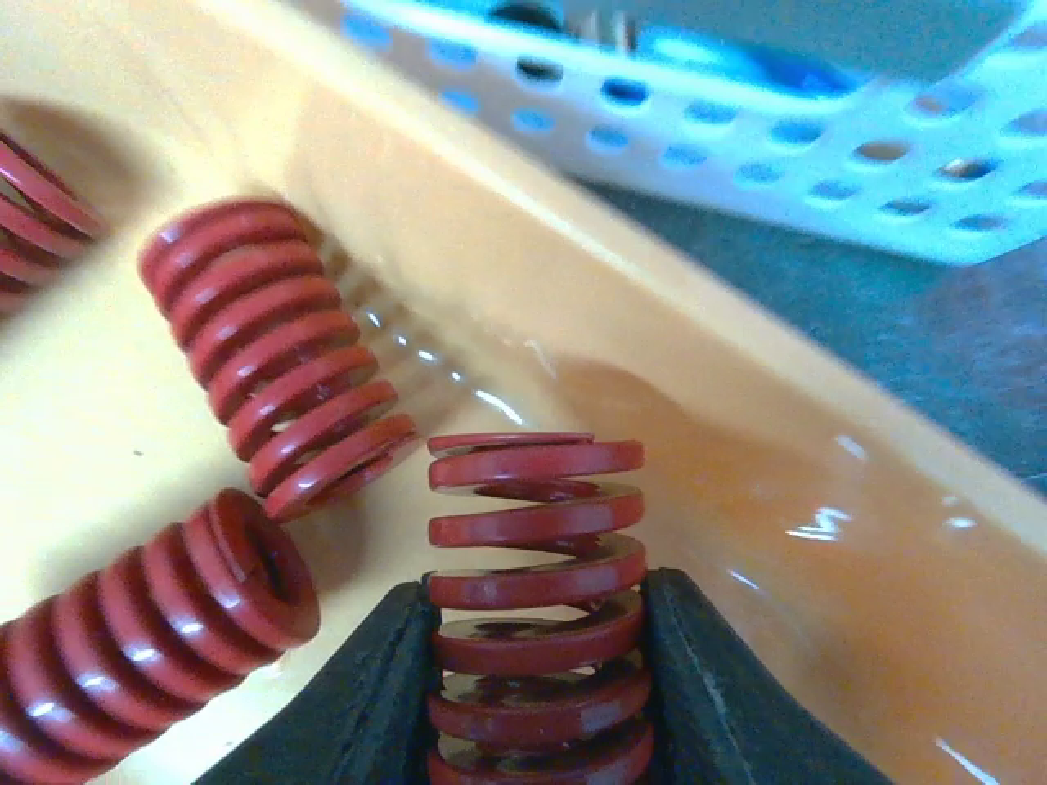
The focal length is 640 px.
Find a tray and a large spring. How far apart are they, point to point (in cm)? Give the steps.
Tray: pixel (867, 551), depth ≈ 10.0 cm
Large spring: pixel (121, 654), depth ≈ 9.3 cm
Gap across the image ≈ 11.5 cm
Depth gap = 10.0 - 9.3 = 0.7 cm
Distance = sqrt(gap across the image^2 + depth gap^2) = sqrt(11.5^2 + 0.7^2) = 11.5 cm
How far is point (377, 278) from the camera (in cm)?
12.3
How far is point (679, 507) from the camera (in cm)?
12.8
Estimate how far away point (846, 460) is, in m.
0.083
